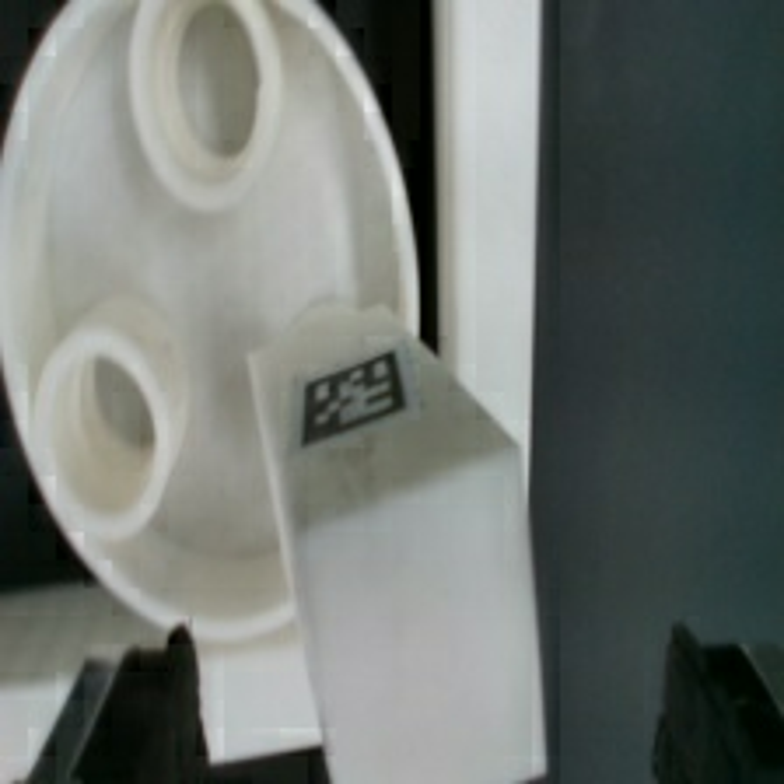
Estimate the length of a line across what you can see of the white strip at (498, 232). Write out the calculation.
Actual size ≈ 2.3 cm
Edges: (439, 232), (533, 232)
Size in the image = 533 − 439 = 94 px
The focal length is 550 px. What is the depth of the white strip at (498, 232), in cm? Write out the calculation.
Distance = focal length × actual size / size in the image = 550 × 2.3 / 94 = 13.5 cm
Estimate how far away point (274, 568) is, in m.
0.16
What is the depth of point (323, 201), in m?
0.15
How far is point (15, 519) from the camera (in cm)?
16.5
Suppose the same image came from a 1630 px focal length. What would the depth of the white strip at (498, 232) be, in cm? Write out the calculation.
Distance = focal length × actual size / size in the image = 1630 × 2.3 / 94 = 39.9 cm
